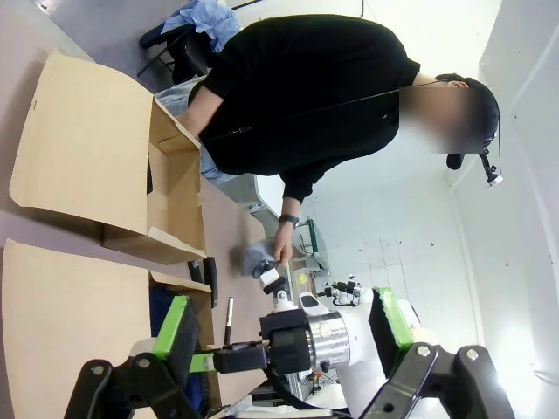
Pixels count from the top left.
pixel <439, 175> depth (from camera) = 3.59m
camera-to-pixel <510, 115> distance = 2.18m
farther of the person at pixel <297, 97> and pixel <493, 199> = pixel <493, 199>
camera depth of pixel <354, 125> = 0.76m
